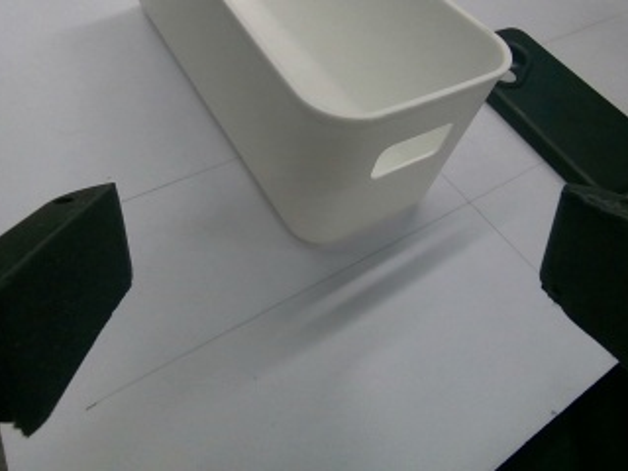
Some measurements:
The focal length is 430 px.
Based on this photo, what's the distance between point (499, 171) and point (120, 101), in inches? I get 9.6 in.
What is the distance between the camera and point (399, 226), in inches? The camera is 9.3 in from point (399, 226).
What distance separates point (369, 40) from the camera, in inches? It's 9.7 in away.
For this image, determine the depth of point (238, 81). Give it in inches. 7.7 in, roughly.
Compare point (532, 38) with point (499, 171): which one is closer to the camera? Closer: point (499, 171)
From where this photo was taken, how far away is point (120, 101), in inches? Around 10.5 in.
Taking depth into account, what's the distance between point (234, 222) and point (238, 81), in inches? About 2.8 in.
